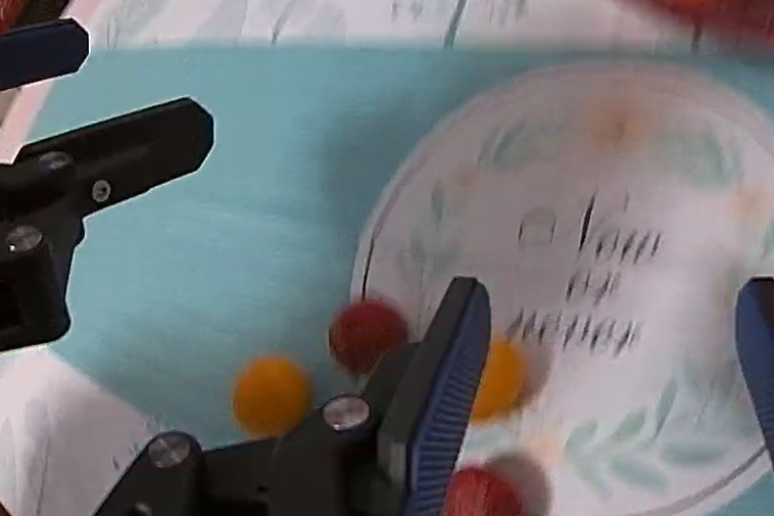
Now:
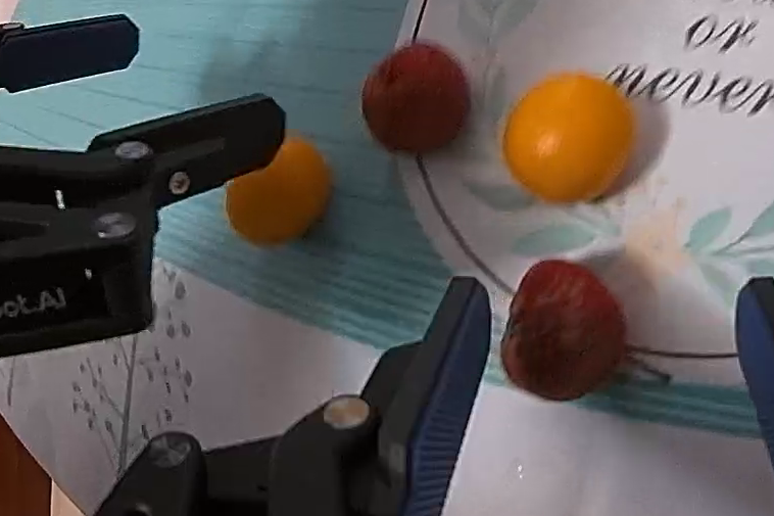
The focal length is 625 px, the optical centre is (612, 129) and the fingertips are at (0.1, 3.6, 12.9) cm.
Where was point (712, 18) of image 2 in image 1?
[587, 272]
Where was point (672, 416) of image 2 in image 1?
out of view
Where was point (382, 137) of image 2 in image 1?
[344, 362]
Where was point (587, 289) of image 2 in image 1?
[489, 488]
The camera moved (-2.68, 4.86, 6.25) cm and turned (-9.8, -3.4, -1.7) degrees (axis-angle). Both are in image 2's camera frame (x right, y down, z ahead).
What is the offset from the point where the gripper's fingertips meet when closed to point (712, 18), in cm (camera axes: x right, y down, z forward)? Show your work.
Match in image 1: (587, 272)
Lens distortion: small
Corrected for the turn = (587, 272) rotated by (9.8, 3.4, 1.7) degrees = (622, 162)
Shift in y = 162 − 18 = 144 px
Pixels from centre = 162 − 129 = 33 px
Depth = (focal length × move down − pixels from centre × move ahead) ÷ shift = (625 × 4.86 − 33 × 6.25) ÷ 144 = (3037.5 − 206.25) ÷ 144 = 2831.25 ÷ 144 = 19.7 cm
Right of the camera = (x − centre x) × depth ÷ focal length = (712 − 612) × 19.7 ÷ 625 = 3.2 cm
Down from the camera = (y − centre y) × depth ÷ focal length = (18 − 129) × 19.7 ÷ 625 = -3.5 cm
Offset = (right, down, depth) − fingertips = (3.2, -3.5, 19.7) − (0.1, 3.6, 12.9) = (3.1, -7.1, 6.8) cm
Between the fingers? no
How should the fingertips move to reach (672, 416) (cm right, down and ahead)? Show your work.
Match in image 1: out of view, so can't triangulate
Depth ≈ 14.7 cm
Right of the camera ≈ 1.5 cm
Down from the camera ≈ 7.3 cm
Offset = (right, down, depth) − fingertips = (1.5, 7.3, 14.7) − (0.1, 3.6, 12.9) = (1.4, 3.7, 1.8) cm
Between the fingers? no
